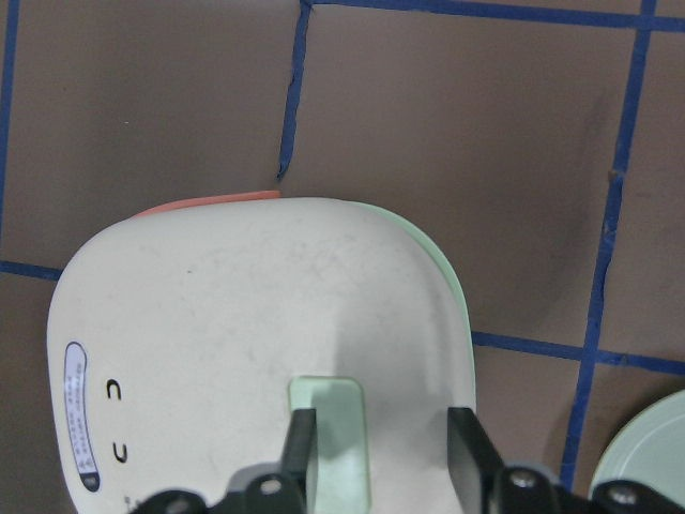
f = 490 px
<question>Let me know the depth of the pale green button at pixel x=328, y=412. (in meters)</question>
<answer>0.162</answer>
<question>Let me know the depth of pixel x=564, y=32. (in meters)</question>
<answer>0.354</answer>
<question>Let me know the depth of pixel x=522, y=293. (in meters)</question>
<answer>0.368</answer>
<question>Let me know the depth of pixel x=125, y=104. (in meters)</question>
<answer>0.398</answer>
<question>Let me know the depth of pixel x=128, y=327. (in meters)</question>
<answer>0.197</answer>
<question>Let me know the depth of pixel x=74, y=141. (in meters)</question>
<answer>0.406</answer>
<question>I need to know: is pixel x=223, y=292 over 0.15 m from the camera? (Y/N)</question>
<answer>Y.</answer>
